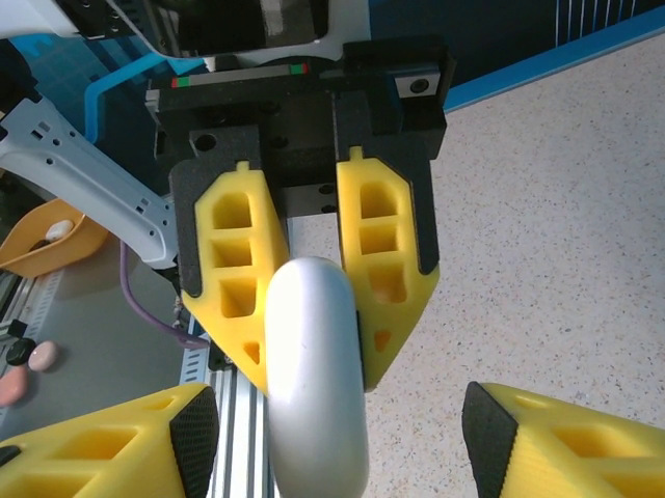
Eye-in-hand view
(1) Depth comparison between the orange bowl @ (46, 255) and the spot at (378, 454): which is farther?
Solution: The orange bowl @ (46, 255) is the farther one.
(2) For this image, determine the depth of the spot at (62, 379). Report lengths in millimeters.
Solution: Looks like 633 millimeters.
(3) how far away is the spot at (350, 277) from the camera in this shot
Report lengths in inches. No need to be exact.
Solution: Close to 4 inches.
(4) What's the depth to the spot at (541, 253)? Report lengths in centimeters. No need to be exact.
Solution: The spot at (541, 253) sits about 46 centimeters away.
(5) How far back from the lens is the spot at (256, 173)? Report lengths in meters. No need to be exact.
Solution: About 0.11 meters from the camera.
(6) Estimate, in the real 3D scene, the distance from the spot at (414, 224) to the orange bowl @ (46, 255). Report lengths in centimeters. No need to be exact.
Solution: Looks like 88 centimeters.
